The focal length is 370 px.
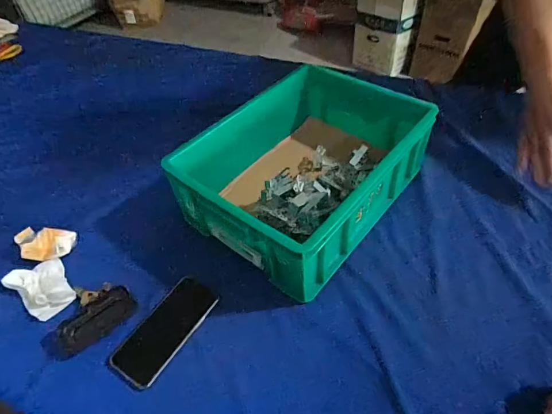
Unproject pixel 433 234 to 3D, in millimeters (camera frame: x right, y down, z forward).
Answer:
(280, 49, 646)

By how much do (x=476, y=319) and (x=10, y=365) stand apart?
2.224 feet

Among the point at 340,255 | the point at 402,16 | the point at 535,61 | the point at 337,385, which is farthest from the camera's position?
the point at 402,16

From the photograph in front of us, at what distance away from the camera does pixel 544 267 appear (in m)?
0.583

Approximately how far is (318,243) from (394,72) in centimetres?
223.9

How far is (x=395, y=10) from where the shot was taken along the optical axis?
6.818 feet

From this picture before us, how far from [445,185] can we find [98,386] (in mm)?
685

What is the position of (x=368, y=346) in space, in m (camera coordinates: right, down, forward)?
(0.132, 0.198, 0.521)

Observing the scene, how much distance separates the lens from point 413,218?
67.5cm

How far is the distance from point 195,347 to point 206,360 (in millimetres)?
26

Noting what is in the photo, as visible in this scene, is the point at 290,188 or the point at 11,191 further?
the point at 11,191

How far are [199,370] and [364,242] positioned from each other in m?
0.338

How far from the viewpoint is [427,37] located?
2.130m

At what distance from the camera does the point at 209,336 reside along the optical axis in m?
0.553

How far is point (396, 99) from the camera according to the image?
0.701 m

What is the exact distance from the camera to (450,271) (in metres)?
0.588

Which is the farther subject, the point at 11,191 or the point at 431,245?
the point at 11,191

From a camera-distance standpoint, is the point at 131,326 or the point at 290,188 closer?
the point at 131,326

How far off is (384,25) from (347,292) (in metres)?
2.073

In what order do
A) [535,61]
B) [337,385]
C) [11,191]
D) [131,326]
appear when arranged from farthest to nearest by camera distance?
[11,191]
[535,61]
[131,326]
[337,385]

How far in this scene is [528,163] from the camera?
0.669 metres

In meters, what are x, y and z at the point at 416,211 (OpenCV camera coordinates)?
(0.264, 0.009, 0.685)

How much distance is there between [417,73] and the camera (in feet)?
7.721
